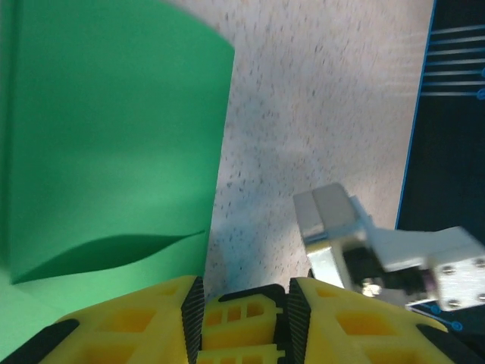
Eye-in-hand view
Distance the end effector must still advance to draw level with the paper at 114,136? 1.7 inches
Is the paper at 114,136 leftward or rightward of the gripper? left
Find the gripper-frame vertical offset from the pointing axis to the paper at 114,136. 1.4 inches up
